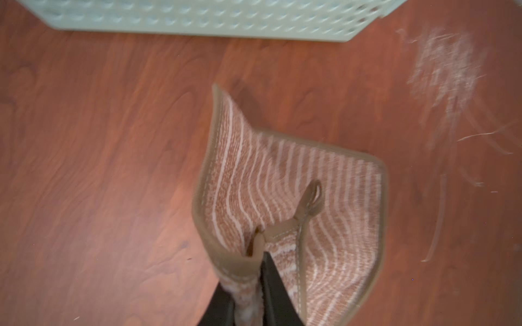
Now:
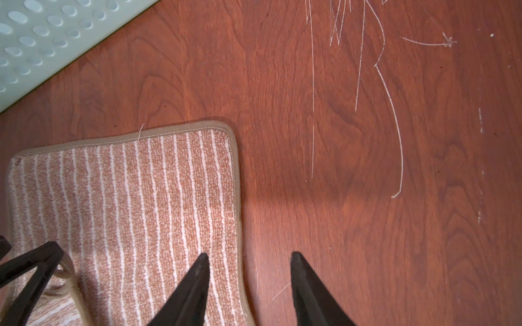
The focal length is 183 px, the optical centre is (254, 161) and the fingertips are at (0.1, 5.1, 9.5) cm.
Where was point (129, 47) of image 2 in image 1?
[306, 59]
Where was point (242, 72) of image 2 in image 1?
[374, 132]
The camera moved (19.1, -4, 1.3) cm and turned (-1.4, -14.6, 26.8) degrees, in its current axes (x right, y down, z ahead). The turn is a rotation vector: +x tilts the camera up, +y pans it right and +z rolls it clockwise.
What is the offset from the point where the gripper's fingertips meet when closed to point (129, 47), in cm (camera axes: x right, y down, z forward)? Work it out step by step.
In image 1: (306, 59)
Lens distortion: small
Without the rotation = (306, 59) rotated by (1.4, 14.6, -26.8) degrees = (300, 20)
Shift in x = 300 − 129 = 171 px
Pixels from centre = 300 − 254 = 46 px
Depth = (focal length × move right − pixels from centre × move ahead) / shift = (183 × 19.1 − 46 × 1.3) / 171 = (3495.3 − 59.8) / 171 = 3435.5 / 171 = 20.1 cm
Right of the camera ≈ -13.8 cm
Down from the camera ≈ -11.7 cm
Offset = (right, down, depth) − fingertips = (-13.8, -11.7, 20.1) − (0.1, 5.1, 9.5) = (-13.9, -16.8, 10.6) cm
Would closing now pinch that exact spot? no
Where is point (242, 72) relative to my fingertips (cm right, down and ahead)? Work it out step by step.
In image 1: (374, 132)
Lens distortion: small
Without the rotation = (374, 132) rotated by (1.4, 14.6, -26.8) degrees = (419, 45)
Shift in x = 419 − 242 = 177 px
Pixels from centre = 419 − 254 = 165 px
Depth = (focal length × move right − pixels from centre × move ahead) / shift = (183 × 19.1 − 165 × 1.3) / 177 = (3495.3 − 214.5) / 177 = 3280.8 / 177 = 18.5 cm
Right of the camera ≈ -1.2 cm
Down from the camera ≈ -8.4 cm
Offset = (right, down, depth) − fingertips = (-1.2, -8.4, 18.5) − (0.1, 5.1, 9.5) = (-1.3, -13.5, 9.0) cm
Would closing now pinch that exact spot? no
